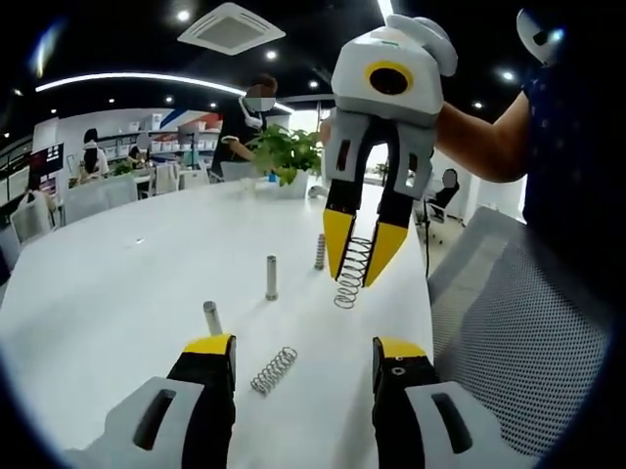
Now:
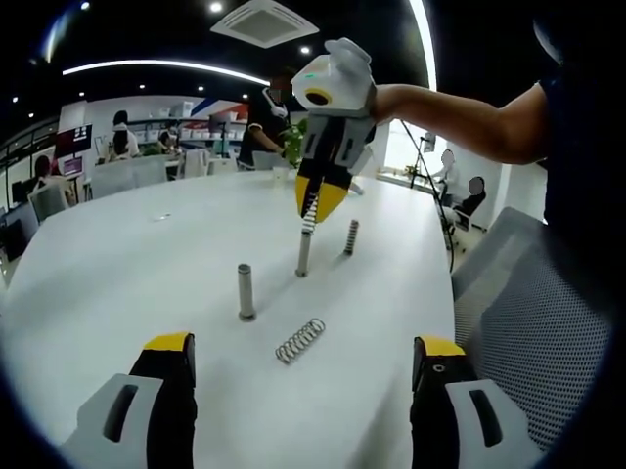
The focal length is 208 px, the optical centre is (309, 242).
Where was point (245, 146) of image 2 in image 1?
[218, 157]
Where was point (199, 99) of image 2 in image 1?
[167, 110]
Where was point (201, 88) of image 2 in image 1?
[169, 99]
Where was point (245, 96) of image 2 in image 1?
[213, 105]
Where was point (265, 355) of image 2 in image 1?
[242, 387]
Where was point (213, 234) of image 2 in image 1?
[183, 260]
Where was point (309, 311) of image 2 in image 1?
[281, 338]
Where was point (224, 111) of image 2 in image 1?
[192, 122]
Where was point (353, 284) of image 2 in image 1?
[324, 304]
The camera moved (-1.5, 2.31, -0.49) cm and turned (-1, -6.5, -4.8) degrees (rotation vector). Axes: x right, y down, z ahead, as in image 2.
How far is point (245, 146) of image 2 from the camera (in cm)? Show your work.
Same point in image 1: (218, 157)
Lens distortion: too large to triangulate
Estimated depth ~ 140.3 cm
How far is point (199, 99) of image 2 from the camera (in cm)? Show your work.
Same point in image 1: (167, 110)
Lens distortion: too large to triangulate
Estimated depth ~ 339.0 cm
